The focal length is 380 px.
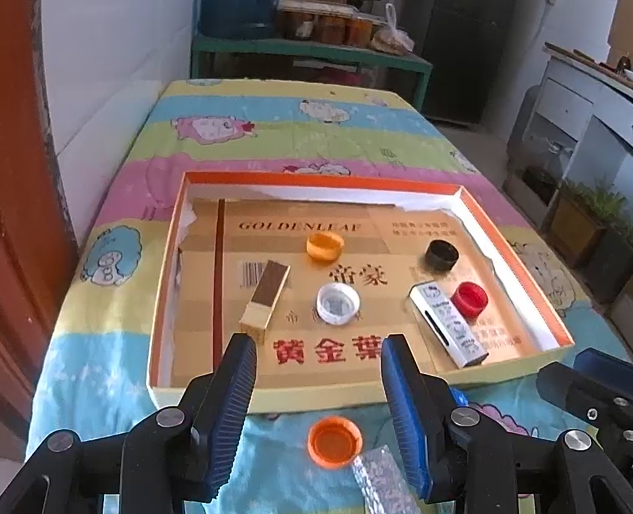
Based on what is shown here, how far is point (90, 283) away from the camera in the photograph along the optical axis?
26.3 centimetres

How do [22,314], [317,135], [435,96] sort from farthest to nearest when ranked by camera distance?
[435,96] > [317,135] > [22,314]

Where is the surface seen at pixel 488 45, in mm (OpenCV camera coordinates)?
(1080, -1322, 1959)

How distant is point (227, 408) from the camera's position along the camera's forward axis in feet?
0.28

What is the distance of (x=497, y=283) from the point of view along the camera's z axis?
0.34 metres

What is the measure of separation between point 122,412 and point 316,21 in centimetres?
126.5

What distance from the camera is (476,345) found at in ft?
0.85

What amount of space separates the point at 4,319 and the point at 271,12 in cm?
117.4

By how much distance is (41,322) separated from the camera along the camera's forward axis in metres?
0.26

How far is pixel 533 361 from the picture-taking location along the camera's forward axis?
239 mm

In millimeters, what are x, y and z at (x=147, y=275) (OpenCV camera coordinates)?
(-133, 16, 280)

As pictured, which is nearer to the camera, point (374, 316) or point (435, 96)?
point (374, 316)

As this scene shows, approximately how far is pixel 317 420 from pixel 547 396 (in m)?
0.13

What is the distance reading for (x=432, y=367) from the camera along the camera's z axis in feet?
0.84

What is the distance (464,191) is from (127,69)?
452mm

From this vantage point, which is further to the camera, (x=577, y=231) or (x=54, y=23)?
(x=577, y=231)

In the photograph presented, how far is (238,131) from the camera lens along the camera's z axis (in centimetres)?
51.0

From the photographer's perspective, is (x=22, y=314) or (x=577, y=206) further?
(x=577, y=206)

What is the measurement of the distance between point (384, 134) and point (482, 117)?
2.25m

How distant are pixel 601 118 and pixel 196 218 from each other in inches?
56.94

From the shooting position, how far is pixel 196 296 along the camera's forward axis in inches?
10.54

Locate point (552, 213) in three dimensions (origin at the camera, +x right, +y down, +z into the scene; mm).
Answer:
(966, -172, 1343)

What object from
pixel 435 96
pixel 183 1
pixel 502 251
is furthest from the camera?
pixel 435 96
